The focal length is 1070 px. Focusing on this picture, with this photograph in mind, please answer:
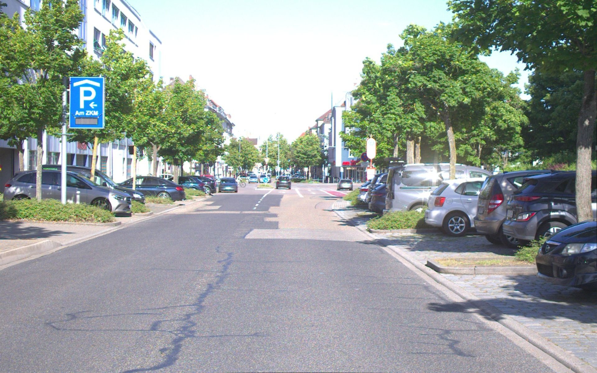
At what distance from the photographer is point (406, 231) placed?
28.3 meters

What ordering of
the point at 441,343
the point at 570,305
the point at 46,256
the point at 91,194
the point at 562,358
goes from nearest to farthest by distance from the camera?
the point at 562,358
the point at 441,343
the point at 570,305
the point at 46,256
the point at 91,194

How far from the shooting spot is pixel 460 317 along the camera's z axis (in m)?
11.9

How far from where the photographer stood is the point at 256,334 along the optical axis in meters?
10.0

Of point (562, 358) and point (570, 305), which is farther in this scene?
point (570, 305)

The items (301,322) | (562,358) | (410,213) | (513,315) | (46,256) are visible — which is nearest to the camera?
(562,358)

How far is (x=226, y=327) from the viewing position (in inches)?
412

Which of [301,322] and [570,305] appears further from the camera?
[570,305]

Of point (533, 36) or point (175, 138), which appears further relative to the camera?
point (175, 138)

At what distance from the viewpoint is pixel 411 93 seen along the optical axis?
3122 centimetres

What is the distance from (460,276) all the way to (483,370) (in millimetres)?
7891

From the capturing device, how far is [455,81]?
28.5m

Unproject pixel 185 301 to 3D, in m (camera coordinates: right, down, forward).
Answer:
(-1.29, 1.38, 12.42)

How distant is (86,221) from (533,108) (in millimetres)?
50624

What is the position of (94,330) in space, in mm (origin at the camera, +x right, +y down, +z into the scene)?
(-1924, 1395, 10144)

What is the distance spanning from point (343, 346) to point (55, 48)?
2402 centimetres

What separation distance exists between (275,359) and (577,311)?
15.4 feet

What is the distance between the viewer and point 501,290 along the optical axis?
14.2 meters

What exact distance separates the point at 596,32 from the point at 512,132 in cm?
5817

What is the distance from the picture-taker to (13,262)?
18.2 m

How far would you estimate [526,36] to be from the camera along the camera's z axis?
16.8m

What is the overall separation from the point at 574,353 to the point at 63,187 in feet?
97.0

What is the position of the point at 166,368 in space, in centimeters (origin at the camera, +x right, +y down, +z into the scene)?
(-101, 143, 825)
